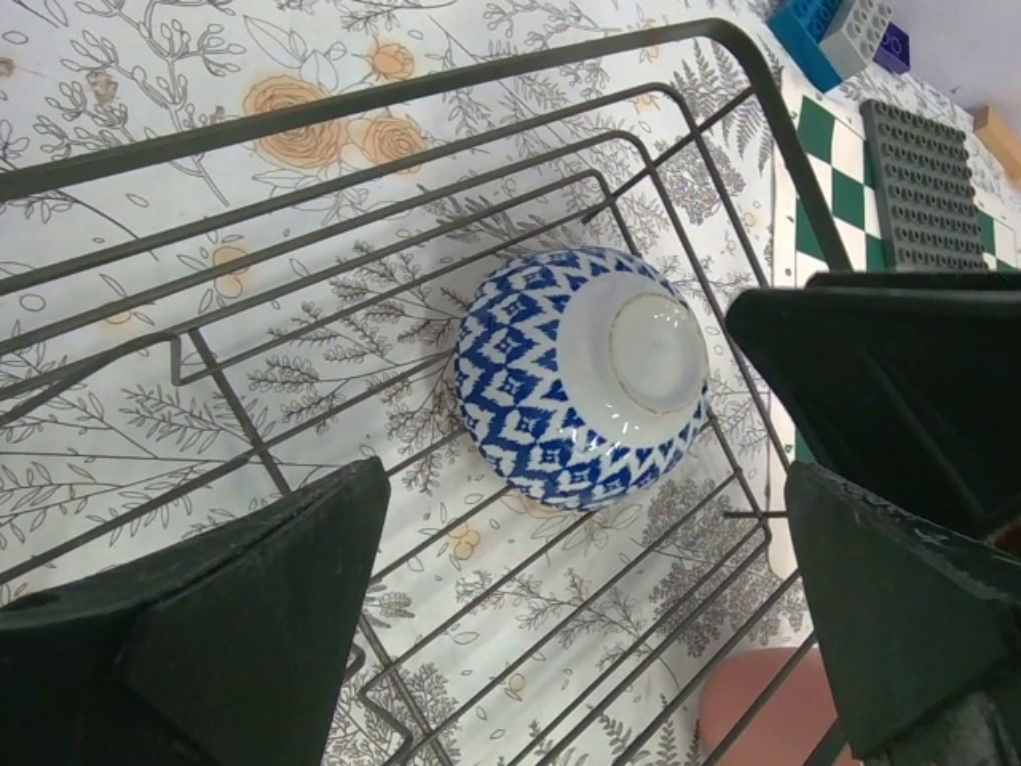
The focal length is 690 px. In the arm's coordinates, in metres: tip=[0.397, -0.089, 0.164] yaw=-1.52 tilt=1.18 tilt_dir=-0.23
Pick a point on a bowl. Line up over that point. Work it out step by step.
Bowl: pixel (579, 347)
Going straight down, the gripper lands at: (372, 505)
Gap right in the image ≈ 0.047 m
Gap up in the image ≈ 0.055 m
Image right, in the arm's axes = (cos(yaw), sin(yaw)) = (cos(-1.52), sin(-1.52)) = (0.051, -0.999)
Image up, in the arm's axes = (-sin(yaw), cos(yaw)) = (0.999, 0.051)
Move = gap right × image right + gap up × image up = 0.047 × (0.051, -0.999) + 0.055 × (0.999, 0.051) = (0.057, -0.044) m
Target = tip + move = (0.397, -0.089) + (0.057, -0.044) = (0.454, -0.133) m
Length of the move = √(0.057² + (-0.044)²) = 0.072 m
Already lined up (within 0.02 m)? 0.072 ≥ 0.02, so no
